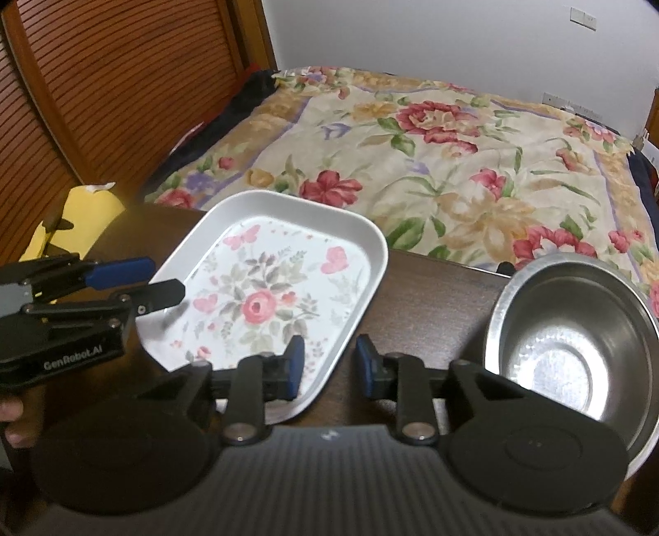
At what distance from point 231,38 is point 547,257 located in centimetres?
115.0

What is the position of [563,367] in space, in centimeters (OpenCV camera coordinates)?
(13.7, 5.8, 13.6)

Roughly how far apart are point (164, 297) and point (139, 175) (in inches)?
29.18

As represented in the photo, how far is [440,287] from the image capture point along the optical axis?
183mm

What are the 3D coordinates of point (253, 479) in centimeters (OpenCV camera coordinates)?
(-1.4, 3.7, 4.3)

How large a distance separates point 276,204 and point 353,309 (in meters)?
0.104

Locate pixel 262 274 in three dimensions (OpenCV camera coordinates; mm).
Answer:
(-48, 3, 205)

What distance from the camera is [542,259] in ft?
0.446

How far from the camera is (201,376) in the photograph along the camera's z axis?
0.080 metres

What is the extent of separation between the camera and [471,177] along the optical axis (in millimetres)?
627

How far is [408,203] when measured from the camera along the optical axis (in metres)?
0.591

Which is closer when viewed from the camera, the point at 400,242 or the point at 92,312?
the point at 92,312

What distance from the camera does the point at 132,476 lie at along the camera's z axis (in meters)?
0.036

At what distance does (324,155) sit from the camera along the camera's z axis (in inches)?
28.55

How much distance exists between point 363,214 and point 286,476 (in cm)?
57.6

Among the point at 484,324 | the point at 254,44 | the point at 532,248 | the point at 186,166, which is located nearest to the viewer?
the point at 484,324

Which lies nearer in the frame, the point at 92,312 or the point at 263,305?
the point at 92,312

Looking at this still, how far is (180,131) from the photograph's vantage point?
79.2 cm

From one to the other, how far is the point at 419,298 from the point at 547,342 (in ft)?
0.285

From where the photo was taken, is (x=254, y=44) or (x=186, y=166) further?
(x=254, y=44)

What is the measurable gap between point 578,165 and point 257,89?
1.047 meters

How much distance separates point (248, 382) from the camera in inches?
3.15

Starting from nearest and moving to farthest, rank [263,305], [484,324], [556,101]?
1. [484,324]
2. [263,305]
3. [556,101]
